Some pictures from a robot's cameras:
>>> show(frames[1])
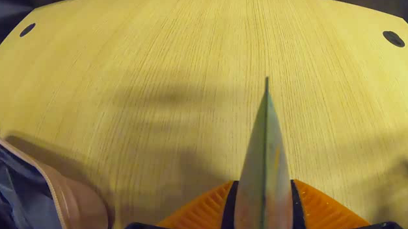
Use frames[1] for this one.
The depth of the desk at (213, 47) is 262 millimetres.
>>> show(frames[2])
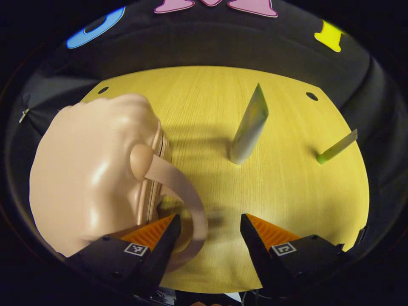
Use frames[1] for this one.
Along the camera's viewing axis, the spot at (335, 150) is 176 millimetres out.
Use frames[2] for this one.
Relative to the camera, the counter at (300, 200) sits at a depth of 203 millimetres.
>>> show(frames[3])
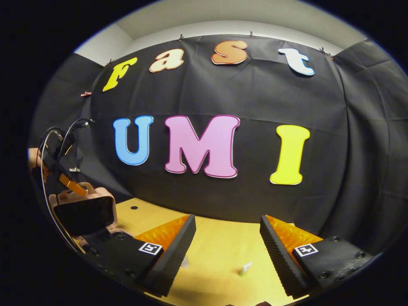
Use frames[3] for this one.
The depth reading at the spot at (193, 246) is 447 millimetres.
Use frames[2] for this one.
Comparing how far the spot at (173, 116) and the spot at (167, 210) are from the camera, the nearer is the spot at (167, 210).
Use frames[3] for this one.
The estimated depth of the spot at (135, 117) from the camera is 692 millimetres.
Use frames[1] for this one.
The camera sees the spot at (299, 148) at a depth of 182 millimetres.
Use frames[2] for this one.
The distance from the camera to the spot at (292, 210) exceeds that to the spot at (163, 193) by 26 millimetres.
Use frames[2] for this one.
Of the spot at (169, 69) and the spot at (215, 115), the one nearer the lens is the spot at (215, 115).
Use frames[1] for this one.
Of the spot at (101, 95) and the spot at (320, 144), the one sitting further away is the spot at (101, 95).
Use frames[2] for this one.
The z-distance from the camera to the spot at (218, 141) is 273 millimetres.
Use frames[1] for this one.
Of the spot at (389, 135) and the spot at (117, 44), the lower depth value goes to the spot at (389, 135).
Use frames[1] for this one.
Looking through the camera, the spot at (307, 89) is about 217 millimetres away.
